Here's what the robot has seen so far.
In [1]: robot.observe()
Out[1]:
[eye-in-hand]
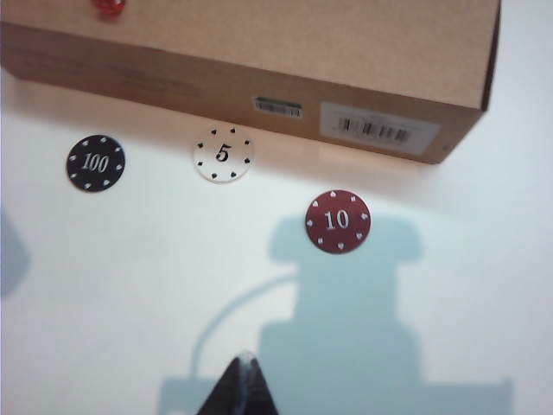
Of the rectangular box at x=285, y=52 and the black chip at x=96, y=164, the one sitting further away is the black chip.
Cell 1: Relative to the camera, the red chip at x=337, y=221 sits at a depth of 23.6 cm.
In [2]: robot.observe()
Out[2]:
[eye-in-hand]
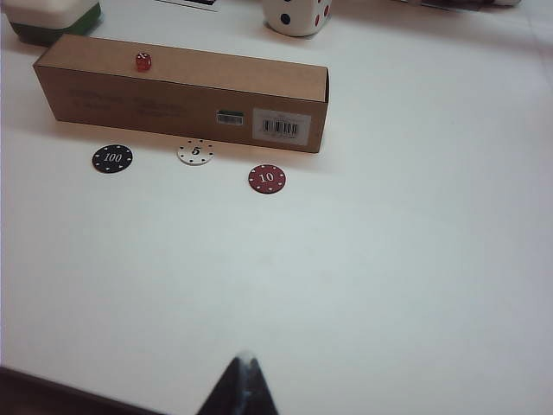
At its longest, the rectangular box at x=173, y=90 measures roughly 29.2 cm.
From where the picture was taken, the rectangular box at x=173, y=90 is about 39.2 cm away.
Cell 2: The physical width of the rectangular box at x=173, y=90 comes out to 9.1 cm.
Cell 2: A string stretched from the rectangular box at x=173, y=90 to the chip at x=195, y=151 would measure 6.5 cm.
